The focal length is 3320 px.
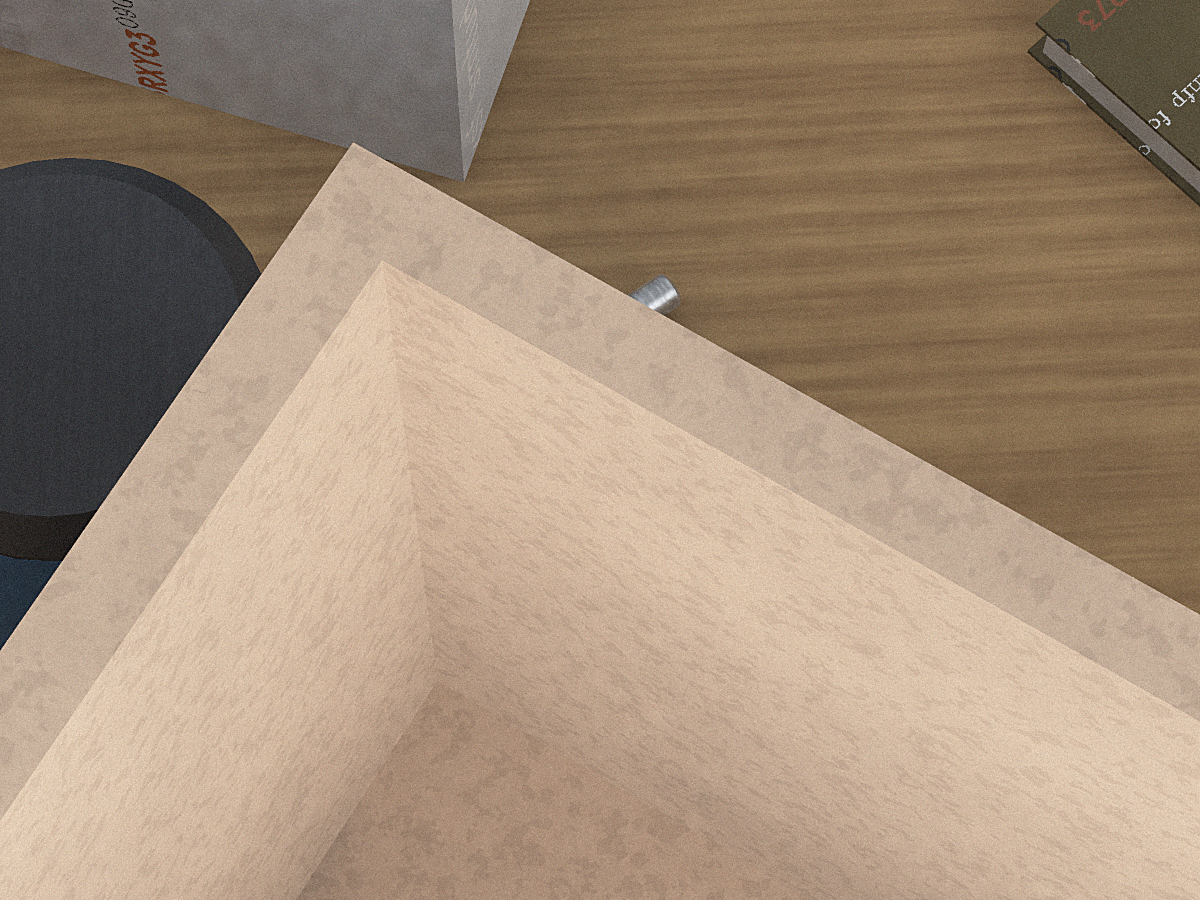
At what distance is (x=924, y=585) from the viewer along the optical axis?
1.188ft

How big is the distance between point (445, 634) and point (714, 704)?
6.2cm

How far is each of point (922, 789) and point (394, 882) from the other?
0.115 meters

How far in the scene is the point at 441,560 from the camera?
18.20 inches

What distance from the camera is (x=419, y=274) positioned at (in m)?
0.368

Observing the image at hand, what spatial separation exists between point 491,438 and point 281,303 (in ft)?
0.146

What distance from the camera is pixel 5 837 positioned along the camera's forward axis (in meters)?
0.351

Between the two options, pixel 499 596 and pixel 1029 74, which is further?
pixel 1029 74

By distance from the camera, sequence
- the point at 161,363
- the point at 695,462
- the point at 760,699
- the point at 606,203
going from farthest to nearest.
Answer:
the point at 606,203 → the point at 760,699 → the point at 161,363 → the point at 695,462

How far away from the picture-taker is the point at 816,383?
1.793 feet

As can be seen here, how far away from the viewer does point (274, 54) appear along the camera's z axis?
21.02 inches

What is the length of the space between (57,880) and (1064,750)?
117 millimetres

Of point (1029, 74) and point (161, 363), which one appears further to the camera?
point (1029, 74)

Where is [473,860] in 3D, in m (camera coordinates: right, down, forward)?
(-0.020, 0.064, 0.515)

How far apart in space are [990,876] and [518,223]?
159mm

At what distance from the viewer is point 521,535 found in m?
0.430

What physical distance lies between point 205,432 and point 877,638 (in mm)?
83

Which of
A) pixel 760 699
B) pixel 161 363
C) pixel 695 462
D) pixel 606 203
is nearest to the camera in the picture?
pixel 695 462

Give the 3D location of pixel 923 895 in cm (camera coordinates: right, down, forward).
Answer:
(4.6, 6.4, 47.4)

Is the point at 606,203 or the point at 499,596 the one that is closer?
the point at 499,596

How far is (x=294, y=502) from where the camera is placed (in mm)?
388

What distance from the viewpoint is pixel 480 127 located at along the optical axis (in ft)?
1.829

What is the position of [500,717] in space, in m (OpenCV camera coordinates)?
(-0.016, 0.042, 0.523)
